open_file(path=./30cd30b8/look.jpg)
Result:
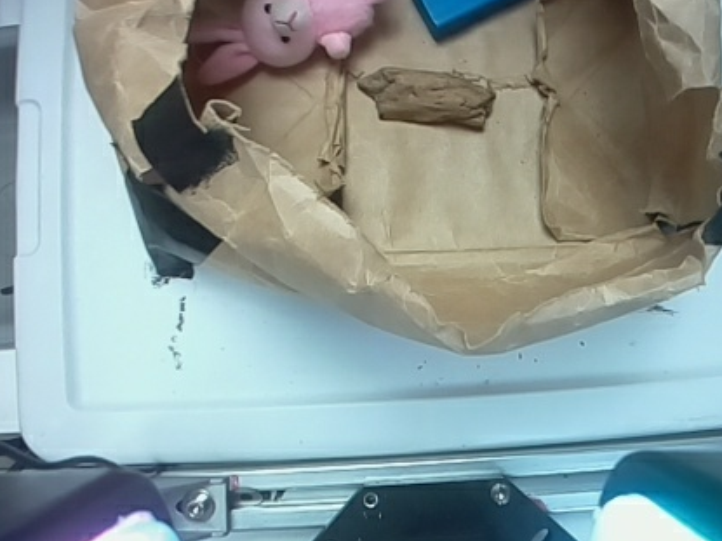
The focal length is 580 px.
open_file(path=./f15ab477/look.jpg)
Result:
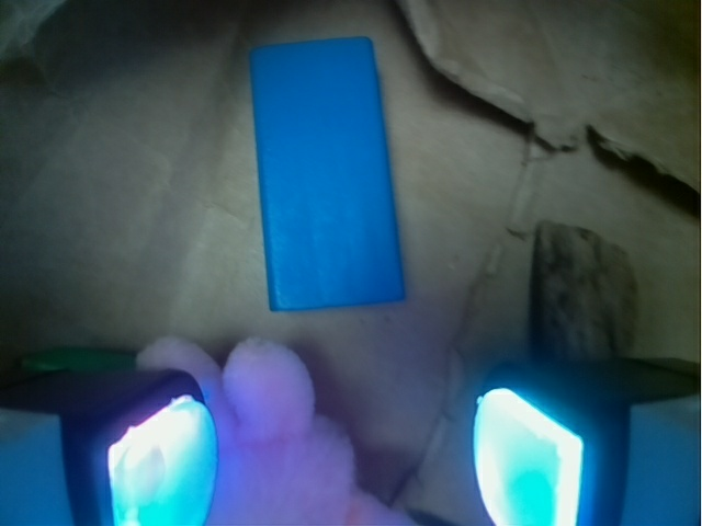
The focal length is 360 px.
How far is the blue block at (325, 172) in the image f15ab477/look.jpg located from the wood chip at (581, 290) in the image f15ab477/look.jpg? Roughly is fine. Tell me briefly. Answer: approx 6 cm
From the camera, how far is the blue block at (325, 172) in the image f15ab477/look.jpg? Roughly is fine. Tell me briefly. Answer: Around 8 cm.
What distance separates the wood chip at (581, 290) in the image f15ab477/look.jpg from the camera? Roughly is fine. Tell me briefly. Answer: About 8 cm from the camera.
